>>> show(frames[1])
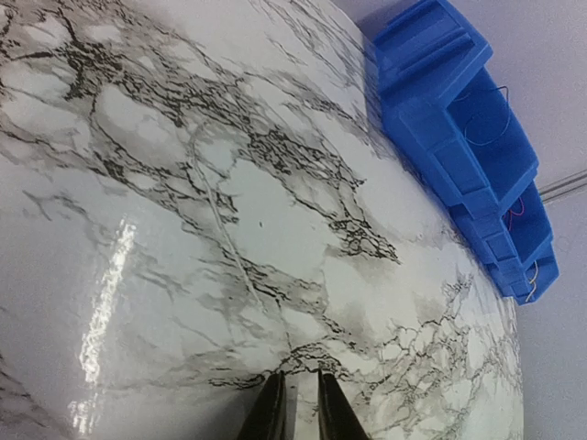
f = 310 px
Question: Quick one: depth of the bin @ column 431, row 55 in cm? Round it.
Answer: Around 22 centimeters.

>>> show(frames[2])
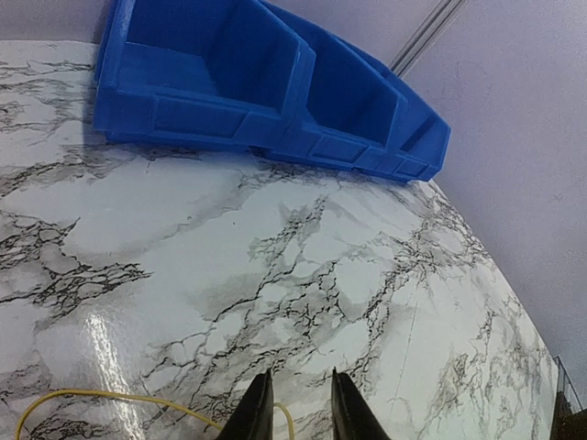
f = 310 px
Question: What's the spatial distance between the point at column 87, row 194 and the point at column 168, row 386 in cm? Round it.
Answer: Around 13 centimeters.

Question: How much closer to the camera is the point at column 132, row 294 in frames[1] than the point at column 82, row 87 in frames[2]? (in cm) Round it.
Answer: 15 centimeters.

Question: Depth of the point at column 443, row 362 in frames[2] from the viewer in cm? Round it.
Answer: Around 25 centimeters.

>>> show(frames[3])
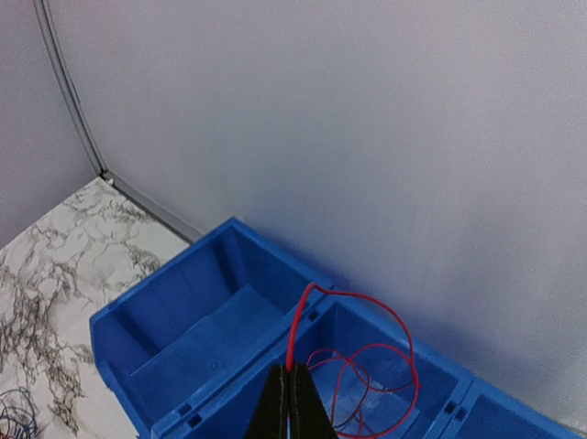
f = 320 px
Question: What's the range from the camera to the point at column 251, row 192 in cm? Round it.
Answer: Around 35 centimeters.

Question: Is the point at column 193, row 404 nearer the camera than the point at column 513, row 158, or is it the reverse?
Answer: The point at column 513, row 158.

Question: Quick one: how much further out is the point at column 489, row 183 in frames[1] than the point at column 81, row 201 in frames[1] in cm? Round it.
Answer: Around 20 centimeters.

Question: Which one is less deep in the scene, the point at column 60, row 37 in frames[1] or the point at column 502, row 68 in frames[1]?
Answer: The point at column 60, row 37 in frames[1].

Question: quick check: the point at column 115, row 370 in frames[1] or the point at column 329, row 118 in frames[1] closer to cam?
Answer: The point at column 115, row 370 in frames[1].

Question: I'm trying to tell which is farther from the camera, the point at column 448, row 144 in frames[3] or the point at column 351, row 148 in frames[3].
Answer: The point at column 351, row 148 in frames[3].

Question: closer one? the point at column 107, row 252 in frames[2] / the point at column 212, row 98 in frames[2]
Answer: The point at column 107, row 252 in frames[2].

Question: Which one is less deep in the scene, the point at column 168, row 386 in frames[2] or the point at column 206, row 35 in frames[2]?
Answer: The point at column 168, row 386 in frames[2].

